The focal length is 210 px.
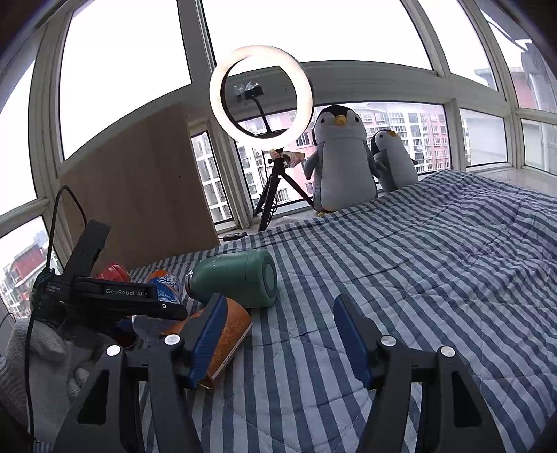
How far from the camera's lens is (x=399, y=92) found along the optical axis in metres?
0.503

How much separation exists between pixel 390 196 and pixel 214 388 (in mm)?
540

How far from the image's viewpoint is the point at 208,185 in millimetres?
611

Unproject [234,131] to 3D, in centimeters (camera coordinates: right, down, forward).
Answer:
(-11.2, -27.0, 46.9)

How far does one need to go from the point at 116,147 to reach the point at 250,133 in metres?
0.397

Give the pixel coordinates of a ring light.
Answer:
[261,95]

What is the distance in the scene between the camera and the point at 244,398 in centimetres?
15.7

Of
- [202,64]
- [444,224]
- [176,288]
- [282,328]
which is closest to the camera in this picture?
[282,328]

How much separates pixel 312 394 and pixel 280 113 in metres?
0.567

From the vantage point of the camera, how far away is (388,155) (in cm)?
52.7

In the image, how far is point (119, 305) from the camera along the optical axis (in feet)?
0.464

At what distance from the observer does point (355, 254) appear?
12.99 inches

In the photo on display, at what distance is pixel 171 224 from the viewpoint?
514 millimetres

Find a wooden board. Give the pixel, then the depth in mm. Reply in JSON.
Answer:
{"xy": [139, 192], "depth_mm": 482}

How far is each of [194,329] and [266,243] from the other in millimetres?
375

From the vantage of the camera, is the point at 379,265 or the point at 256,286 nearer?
the point at 256,286

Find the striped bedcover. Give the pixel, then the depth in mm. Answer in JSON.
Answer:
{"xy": [400, 278], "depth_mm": 247}

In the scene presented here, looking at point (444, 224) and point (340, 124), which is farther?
point (340, 124)

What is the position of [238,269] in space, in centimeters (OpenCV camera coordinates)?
(-4.9, 3.3, 25.2)

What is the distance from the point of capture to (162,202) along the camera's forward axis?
497 millimetres
